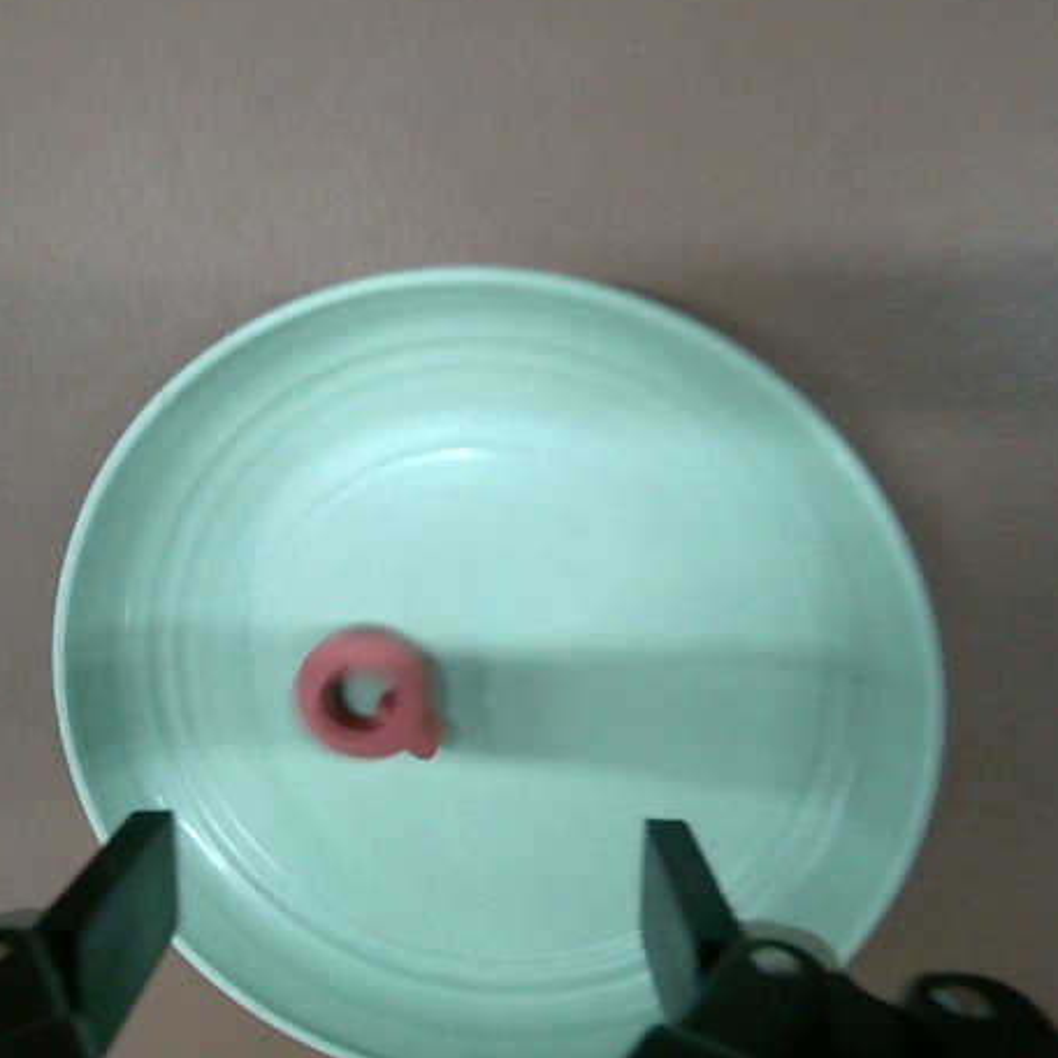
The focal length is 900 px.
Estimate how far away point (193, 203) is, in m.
0.21
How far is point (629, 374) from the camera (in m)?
0.19
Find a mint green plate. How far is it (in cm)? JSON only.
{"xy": [653, 578], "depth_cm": 20.7}
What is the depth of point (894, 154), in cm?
18.5
